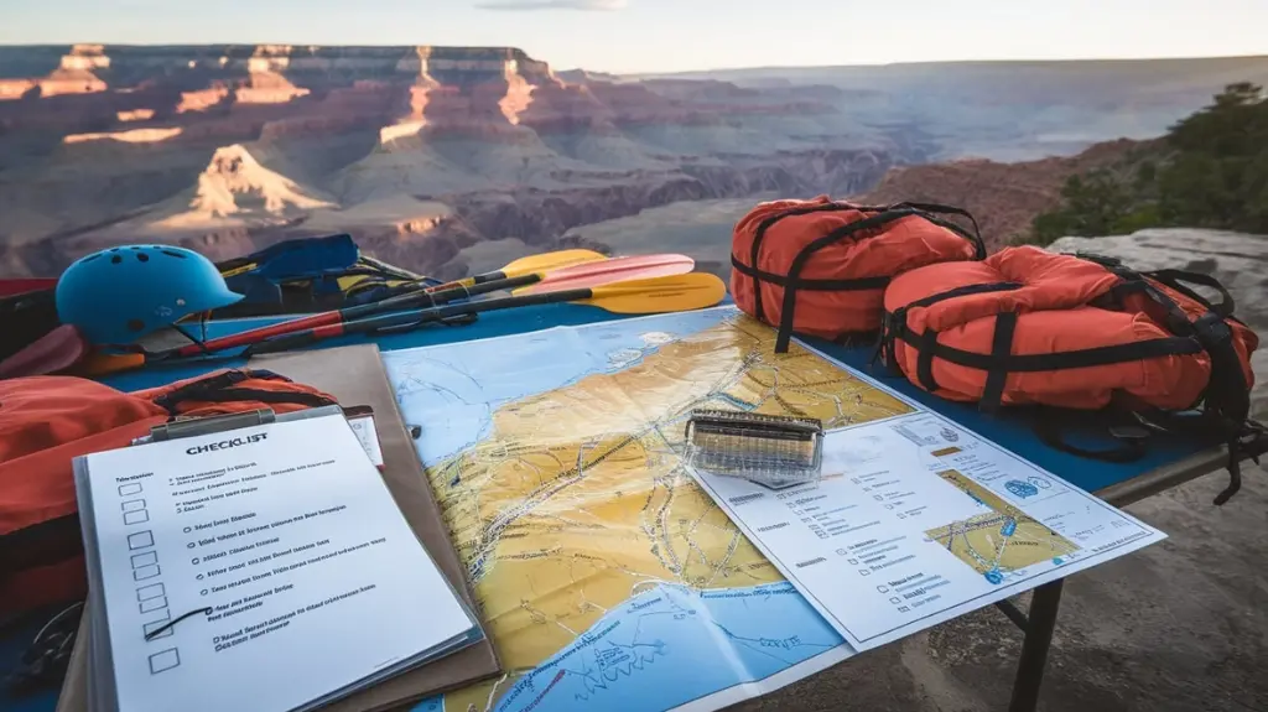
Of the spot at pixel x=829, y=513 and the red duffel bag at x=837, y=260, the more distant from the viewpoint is the red duffel bag at x=837, y=260.
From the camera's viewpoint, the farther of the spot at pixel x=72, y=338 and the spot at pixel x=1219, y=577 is the spot at pixel x=1219, y=577.
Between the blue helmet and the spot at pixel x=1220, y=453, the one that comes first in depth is the spot at pixel x=1220, y=453.
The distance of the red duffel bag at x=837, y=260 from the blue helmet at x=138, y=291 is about 98 cm.
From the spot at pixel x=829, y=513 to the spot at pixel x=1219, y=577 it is 122 cm.
